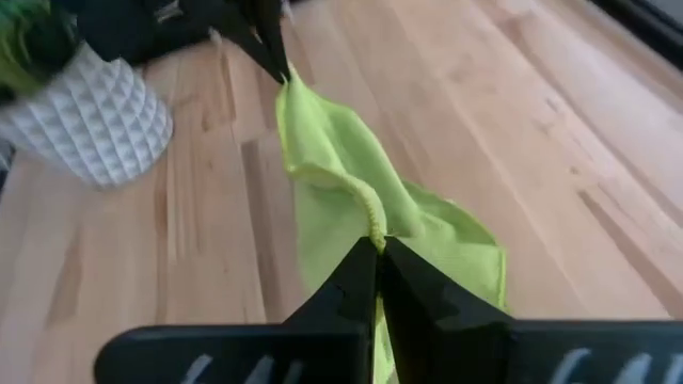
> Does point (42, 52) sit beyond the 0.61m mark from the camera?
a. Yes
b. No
b. No
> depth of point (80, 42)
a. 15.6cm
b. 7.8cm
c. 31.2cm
c. 31.2cm
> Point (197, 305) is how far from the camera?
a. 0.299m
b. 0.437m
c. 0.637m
a. 0.299m
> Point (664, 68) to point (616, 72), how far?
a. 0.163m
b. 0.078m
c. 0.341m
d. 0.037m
d. 0.037m
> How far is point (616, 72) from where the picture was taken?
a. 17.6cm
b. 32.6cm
b. 32.6cm
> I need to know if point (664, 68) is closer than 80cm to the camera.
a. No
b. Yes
b. Yes
